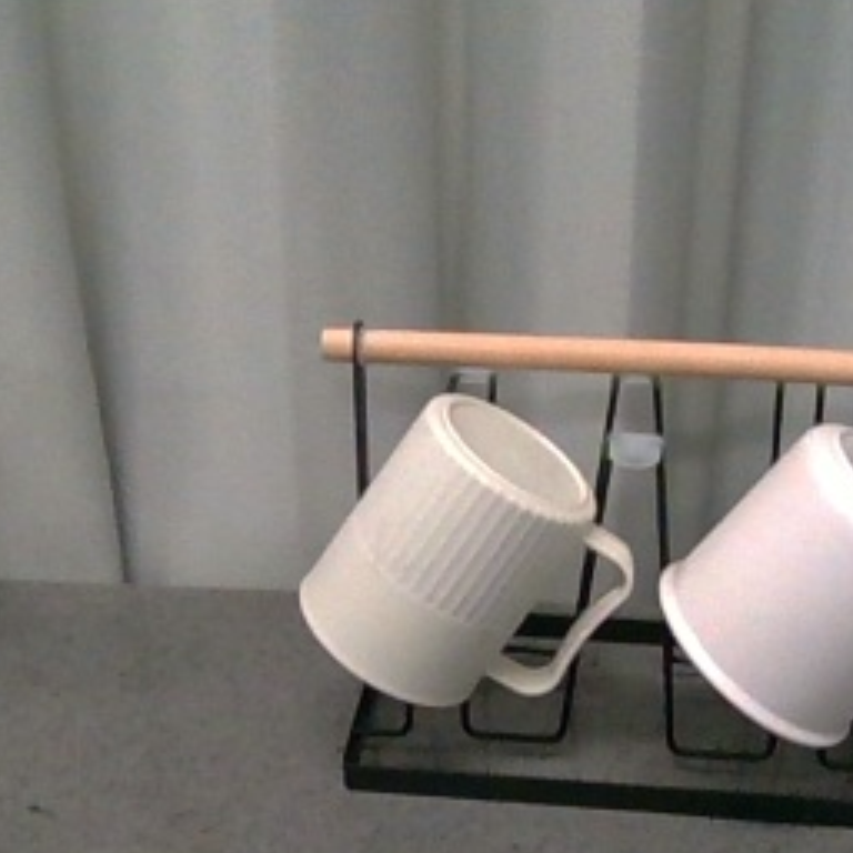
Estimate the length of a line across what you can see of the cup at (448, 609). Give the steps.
Physical size ≈ 11.2 cm
Opposite edges: (388, 694), (558, 455)
Apparent size = √((558 - 388)² + (694 - 455)²) = 293 px
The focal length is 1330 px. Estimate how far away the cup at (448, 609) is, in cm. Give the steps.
Distance from the camera = focal length · physical size / apparent size = 1330 · 11.2 / 293 = 50.8 cm
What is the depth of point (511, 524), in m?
0.473
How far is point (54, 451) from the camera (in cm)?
67.5
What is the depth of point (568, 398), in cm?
56.6
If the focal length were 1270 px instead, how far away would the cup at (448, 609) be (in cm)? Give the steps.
Distance from the camera = focal length · physical size / apparent size = 1270 · 11.2 / 293 = 48.5 cm
